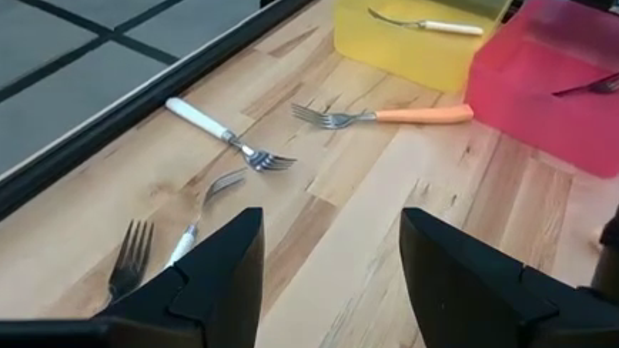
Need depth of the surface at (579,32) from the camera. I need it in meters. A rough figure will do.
0.64 m
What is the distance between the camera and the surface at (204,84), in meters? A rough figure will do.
0.52 m
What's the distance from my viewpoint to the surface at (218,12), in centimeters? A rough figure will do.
228 cm
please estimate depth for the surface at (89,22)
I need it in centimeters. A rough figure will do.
211 cm
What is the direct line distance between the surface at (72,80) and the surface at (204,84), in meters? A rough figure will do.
1.56 m
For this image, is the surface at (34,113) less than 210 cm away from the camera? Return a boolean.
true
